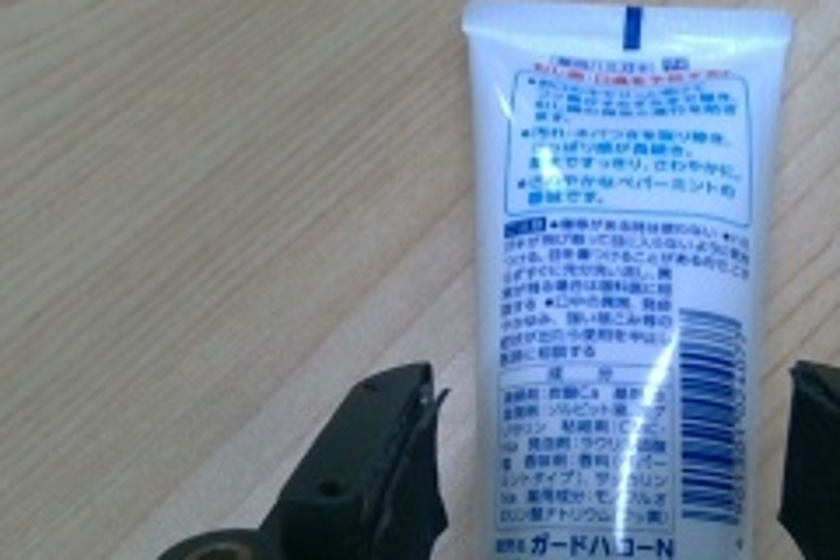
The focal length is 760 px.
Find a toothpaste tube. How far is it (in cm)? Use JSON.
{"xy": [617, 393], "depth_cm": 11.3}
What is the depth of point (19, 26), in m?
0.156
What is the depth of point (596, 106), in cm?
13.3
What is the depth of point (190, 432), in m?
0.143
